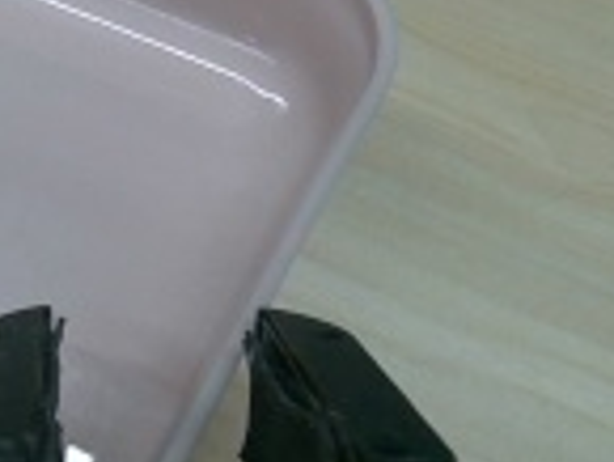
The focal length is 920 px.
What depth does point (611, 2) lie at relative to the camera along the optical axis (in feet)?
0.92

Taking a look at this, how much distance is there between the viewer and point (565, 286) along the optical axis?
0.24 metres

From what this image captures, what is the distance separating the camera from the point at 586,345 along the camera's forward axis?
0.24 m

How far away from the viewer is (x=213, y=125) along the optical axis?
8.81 inches

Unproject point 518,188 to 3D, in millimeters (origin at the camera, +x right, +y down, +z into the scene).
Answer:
(51, -10, 252)

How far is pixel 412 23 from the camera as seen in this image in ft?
0.89

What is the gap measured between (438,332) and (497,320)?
0.01m

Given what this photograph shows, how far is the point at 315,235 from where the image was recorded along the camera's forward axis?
23.8 cm

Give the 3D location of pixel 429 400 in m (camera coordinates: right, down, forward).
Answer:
(0.027, 0.040, 0.224)

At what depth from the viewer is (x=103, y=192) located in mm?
212

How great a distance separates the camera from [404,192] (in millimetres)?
247

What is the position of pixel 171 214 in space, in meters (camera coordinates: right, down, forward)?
(-0.031, -0.004, 0.212)

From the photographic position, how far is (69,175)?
0.21m
